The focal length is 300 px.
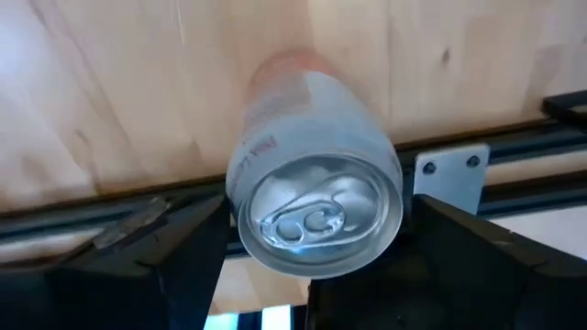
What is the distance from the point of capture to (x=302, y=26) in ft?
0.58

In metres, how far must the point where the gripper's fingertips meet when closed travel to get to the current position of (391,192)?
0.03

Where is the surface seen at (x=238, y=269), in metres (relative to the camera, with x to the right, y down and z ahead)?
(-0.050, 0.095, 0.271)

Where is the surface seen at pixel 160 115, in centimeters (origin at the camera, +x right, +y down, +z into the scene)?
(-9.0, -3.4, 20.2)

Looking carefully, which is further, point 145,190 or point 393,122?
point 145,190

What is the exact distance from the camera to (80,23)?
172 millimetres

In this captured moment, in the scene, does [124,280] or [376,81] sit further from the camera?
[376,81]

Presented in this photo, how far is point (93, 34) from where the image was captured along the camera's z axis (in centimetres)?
17.5

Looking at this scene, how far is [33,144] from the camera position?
8.32 inches

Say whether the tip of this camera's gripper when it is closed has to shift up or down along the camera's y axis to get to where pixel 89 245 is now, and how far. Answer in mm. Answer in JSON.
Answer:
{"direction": "down", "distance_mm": 31}

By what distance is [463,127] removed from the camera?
0.694 feet

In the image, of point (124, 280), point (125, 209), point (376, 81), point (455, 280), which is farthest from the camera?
point (125, 209)

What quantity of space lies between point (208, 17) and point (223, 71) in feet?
0.10

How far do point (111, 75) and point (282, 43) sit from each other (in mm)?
110

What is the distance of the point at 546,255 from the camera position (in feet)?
0.21

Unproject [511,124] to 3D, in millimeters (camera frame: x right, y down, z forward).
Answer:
(155, -29, 211)

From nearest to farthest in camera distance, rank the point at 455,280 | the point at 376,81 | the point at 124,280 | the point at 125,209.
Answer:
the point at 124,280 < the point at 455,280 < the point at 376,81 < the point at 125,209

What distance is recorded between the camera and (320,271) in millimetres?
108

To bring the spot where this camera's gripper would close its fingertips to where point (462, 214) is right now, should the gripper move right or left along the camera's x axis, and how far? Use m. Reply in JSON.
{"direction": "right", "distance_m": 0.039}

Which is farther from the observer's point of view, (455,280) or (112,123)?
(112,123)

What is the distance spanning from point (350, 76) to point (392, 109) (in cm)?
3.8

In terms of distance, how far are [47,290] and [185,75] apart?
6.77 inches

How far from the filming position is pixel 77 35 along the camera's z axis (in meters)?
0.17

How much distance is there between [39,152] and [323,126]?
0.23 m

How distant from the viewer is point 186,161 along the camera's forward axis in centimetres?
22.1

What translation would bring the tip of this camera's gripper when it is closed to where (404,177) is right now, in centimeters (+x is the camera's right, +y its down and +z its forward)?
(6.5, -1.0, 9.5)

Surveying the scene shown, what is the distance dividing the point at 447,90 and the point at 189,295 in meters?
0.20
